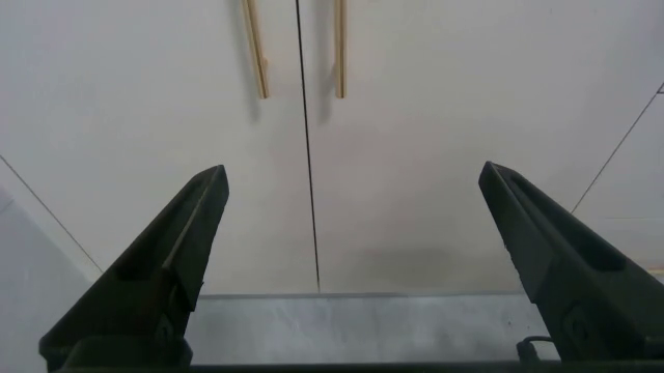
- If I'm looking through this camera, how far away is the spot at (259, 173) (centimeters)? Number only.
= 46.8
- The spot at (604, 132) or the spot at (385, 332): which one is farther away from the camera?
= spot at (385, 332)
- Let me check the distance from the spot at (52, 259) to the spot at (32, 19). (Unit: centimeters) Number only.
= 43.3
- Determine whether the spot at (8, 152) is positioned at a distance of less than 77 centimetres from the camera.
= Yes.
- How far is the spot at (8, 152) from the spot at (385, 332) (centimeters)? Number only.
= 74.0
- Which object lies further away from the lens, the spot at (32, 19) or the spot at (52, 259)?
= spot at (52, 259)
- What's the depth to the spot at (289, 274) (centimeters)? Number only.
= 65.7
